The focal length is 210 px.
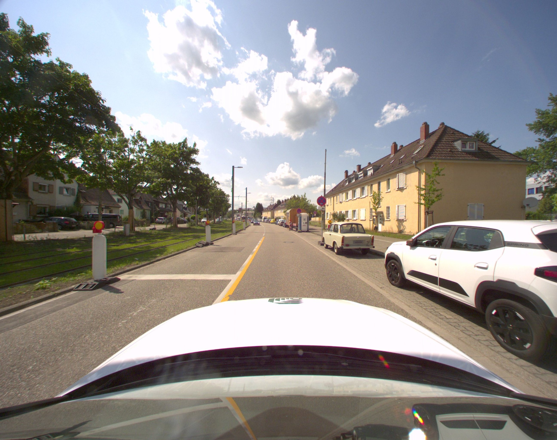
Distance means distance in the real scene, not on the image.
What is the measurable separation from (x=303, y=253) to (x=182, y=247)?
6.84 m

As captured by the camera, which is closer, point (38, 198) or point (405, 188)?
point (405, 188)

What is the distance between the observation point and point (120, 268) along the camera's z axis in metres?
6.69

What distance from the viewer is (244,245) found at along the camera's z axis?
12621 mm

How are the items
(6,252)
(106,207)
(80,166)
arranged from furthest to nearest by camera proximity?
1. (106,207)
2. (80,166)
3. (6,252)

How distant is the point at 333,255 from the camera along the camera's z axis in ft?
28.9

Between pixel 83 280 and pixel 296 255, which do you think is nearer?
pixel 83 280

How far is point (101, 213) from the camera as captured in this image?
87.7 feet

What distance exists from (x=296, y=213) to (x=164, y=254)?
1754 cm

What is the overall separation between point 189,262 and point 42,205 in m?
31.9

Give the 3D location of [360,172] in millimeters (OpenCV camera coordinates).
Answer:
(11219, -6558, 29890)

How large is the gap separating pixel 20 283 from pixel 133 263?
2.54 m

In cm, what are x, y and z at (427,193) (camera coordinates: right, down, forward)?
(954, -163, 1374)

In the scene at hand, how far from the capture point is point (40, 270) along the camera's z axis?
6.65 m

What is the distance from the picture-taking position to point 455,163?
662 inches

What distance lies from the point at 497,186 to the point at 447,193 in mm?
4455

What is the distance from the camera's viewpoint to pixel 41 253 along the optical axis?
31.7 ft

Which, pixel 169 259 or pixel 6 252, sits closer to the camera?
pixel 169 259

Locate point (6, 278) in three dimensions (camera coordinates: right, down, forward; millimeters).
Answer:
(-7554, 1619, 5710)

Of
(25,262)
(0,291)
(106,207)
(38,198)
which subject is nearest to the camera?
(0,291)

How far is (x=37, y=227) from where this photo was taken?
19.9 meters

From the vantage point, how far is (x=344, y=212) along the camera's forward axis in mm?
33583

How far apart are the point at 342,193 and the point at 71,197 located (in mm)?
40207
